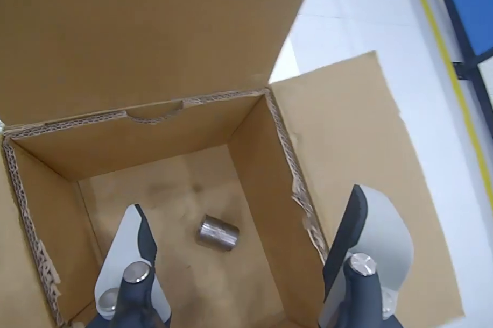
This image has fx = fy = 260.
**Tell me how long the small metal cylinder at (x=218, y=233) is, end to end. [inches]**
approx. 2.2 inches

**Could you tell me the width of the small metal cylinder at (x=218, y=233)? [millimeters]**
approx. 40 millimeters

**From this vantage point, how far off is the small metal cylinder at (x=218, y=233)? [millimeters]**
approx. 356 millimeters

